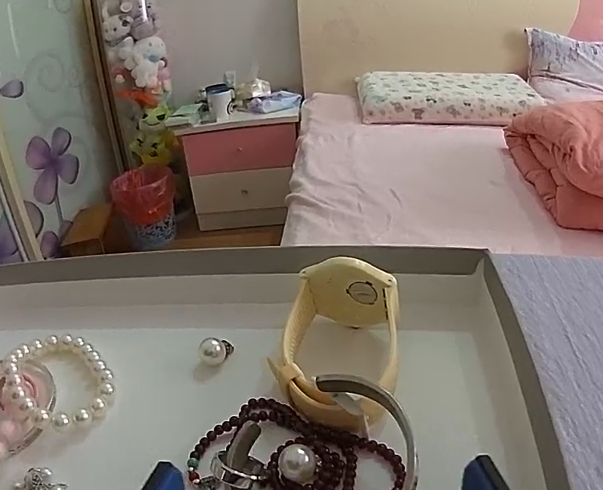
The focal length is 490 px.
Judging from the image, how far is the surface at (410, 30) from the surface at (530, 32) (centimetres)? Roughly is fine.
around 48 centimetres

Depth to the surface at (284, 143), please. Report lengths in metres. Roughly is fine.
around 1.80 metres

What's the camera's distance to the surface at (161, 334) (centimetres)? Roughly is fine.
around 25 centimetres

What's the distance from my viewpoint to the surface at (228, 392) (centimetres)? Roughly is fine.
around 21 centimetres

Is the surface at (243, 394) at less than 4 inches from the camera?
no

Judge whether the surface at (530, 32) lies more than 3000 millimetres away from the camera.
no

